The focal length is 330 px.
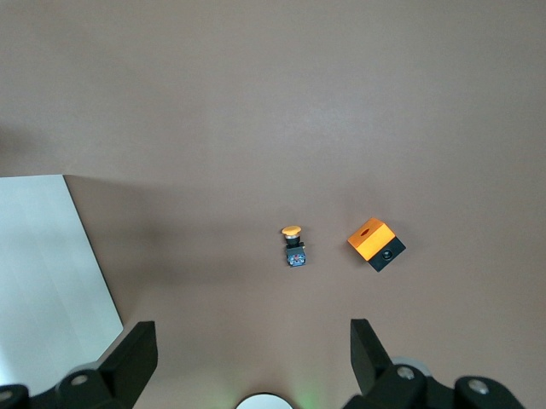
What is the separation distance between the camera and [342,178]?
0.668m

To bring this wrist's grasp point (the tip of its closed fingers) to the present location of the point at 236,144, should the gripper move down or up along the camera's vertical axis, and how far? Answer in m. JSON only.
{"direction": "up", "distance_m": 0.182}

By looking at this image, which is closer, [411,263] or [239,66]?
[239,66]

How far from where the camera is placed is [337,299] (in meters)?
0.704

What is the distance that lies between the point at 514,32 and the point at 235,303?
773 millimetres

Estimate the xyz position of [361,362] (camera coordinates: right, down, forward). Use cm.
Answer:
(3.5, 6.4, 13.3)

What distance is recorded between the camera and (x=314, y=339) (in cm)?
71.6

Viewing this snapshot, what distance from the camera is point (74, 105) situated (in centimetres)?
64.4

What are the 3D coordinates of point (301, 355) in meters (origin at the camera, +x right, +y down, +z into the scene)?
(0.059, 0.329, 0.721)

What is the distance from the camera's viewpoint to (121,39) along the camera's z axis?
0.628 meters

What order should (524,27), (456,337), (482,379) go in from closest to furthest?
(482,379) → (524,27) → (456,337)

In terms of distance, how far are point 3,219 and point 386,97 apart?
0.683 m

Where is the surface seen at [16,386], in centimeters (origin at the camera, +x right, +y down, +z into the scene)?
(-8.0, 5.6, 10.1)

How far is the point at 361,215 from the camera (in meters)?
0.678

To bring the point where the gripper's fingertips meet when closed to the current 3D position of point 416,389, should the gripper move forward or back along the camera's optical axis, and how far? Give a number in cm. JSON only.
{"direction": "back", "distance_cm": 6.8}

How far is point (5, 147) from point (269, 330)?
654mm

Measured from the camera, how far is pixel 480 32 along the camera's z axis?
631mm

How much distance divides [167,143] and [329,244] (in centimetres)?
38.7

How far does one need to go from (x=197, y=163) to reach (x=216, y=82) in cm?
16.2

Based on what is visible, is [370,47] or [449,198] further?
[449,198]

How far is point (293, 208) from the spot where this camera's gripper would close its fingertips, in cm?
51.7

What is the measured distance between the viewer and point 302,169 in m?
0.665

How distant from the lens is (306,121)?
0.652m

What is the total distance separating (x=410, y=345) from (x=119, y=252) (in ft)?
2.154

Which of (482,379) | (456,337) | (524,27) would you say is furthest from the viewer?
(456,337)

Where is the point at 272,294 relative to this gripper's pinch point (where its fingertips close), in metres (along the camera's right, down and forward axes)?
(0.006, 0.128, 0.537)
